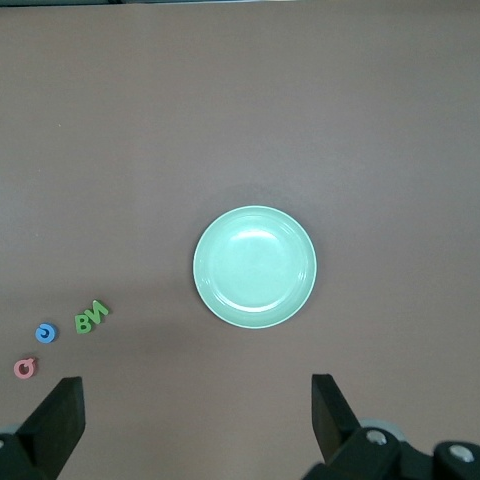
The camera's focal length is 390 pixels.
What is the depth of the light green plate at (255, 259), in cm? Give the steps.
Physical size ≈ 19.7 cm
Edge pixels: (227, 321), (282, 212)
Size in pixels = √((282 − 227)² + (321 − 212)²) = 122 px
Depth = focal length × physical size / size in pixels = 390 × 19.7 / 122 = 63.0 cm
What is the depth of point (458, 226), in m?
0.65
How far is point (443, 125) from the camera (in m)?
0.64
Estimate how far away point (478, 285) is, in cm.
65.4
